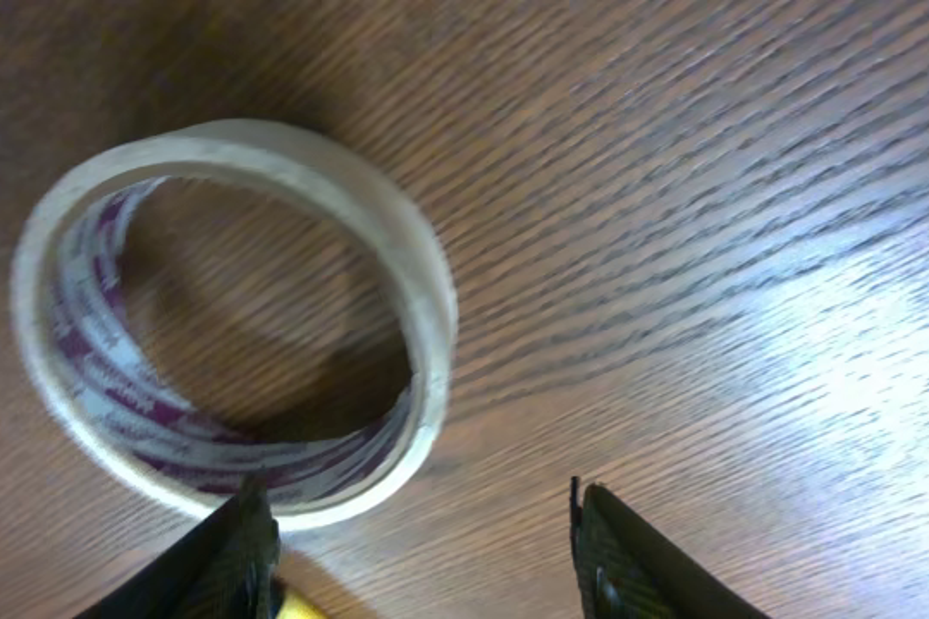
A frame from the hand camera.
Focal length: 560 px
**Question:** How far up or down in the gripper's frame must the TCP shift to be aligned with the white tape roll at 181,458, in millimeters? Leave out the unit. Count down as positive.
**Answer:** 21

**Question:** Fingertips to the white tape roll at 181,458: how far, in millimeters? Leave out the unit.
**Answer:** 75

